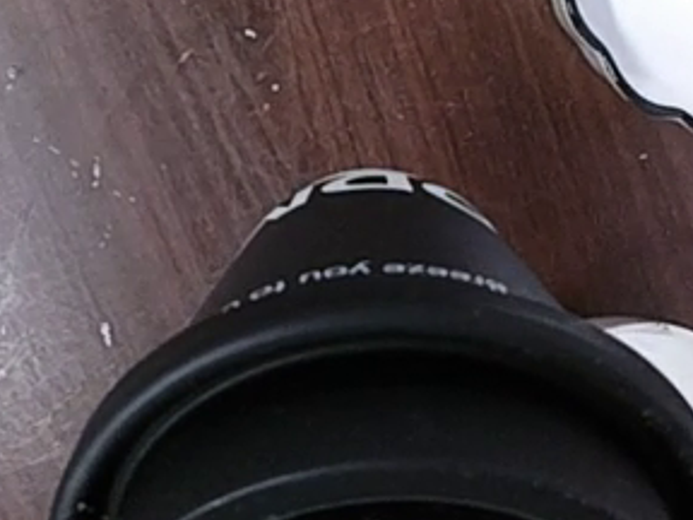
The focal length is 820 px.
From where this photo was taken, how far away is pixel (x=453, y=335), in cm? approx. 8.3 cm
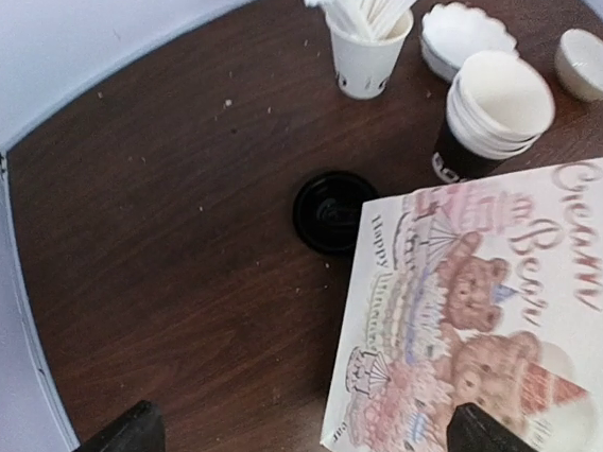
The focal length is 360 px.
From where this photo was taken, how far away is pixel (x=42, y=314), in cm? approx. 36.6 cm
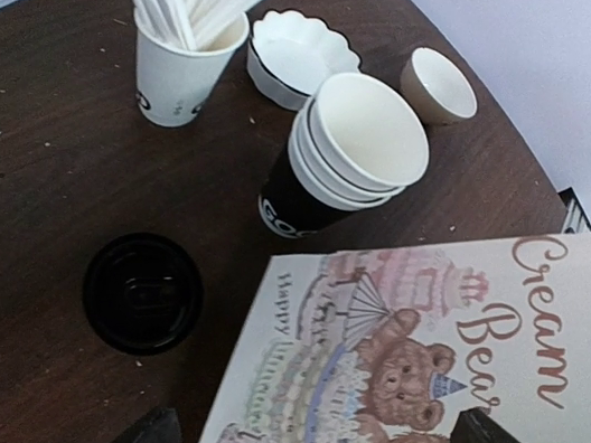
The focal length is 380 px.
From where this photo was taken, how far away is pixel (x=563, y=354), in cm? approx. 12.4 cm
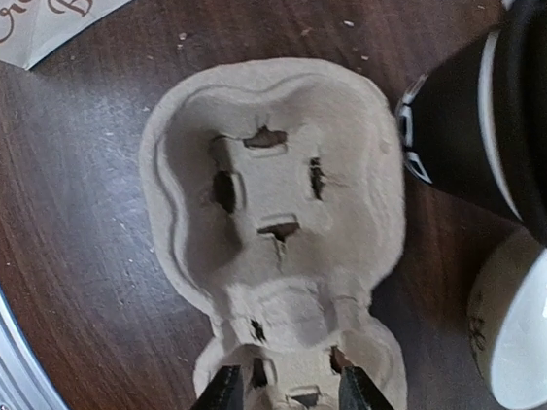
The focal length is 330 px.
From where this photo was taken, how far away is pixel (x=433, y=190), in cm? approx. 17.4 cm
